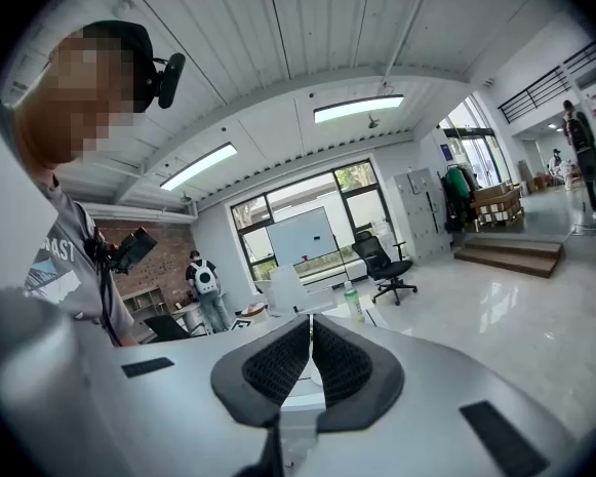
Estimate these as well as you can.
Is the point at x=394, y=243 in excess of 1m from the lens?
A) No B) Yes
B

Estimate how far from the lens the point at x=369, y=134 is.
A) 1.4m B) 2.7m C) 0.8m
B

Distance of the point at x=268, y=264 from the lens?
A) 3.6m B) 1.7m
A

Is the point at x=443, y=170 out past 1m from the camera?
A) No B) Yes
B

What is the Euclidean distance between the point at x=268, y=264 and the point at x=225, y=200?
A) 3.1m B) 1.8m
B

